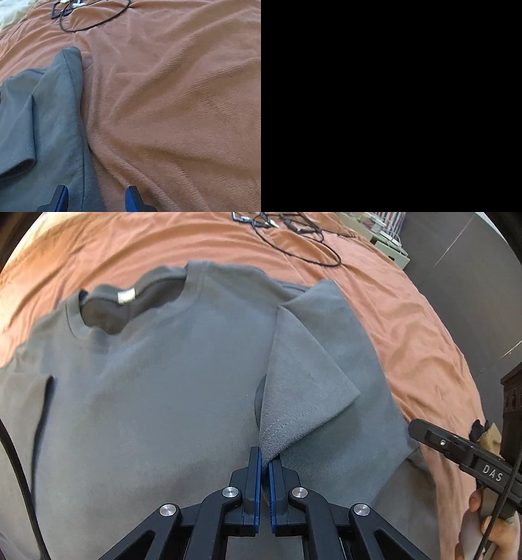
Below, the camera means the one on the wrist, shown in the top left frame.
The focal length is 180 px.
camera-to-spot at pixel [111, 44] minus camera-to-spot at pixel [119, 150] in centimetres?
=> 9.0cm
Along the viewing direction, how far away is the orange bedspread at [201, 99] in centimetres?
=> 15.9cm
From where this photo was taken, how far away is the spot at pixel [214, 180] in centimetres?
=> 12.1cm
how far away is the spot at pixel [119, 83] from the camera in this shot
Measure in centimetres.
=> 19.3cm
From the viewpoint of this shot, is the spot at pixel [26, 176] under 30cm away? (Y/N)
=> Y
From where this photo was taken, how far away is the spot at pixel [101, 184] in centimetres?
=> 14.0cm
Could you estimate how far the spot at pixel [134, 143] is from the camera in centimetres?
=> 15.1cm
